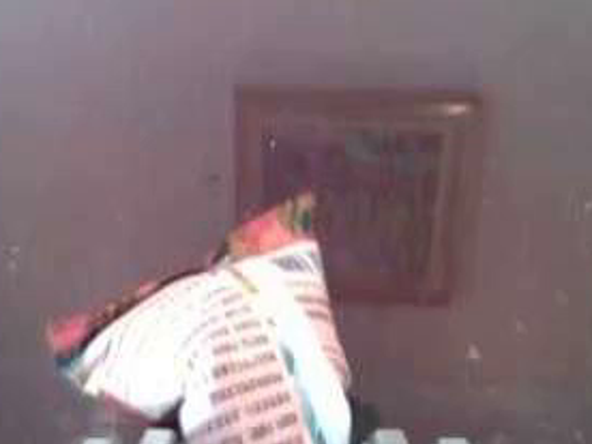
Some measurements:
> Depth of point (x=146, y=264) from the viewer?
It's roughly 298 millimeters from the lens.
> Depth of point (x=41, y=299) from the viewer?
It's roughly 279 millimeters from the lens.
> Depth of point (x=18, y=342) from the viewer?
It's roughly 262 millimeters from the lens.
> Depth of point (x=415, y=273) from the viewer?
It's roughly 304 millimeters from the lens.
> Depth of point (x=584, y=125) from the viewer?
It's roughly 394 millimeters from the lens.
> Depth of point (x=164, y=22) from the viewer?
It's roughly 470 millimeters from the lens.
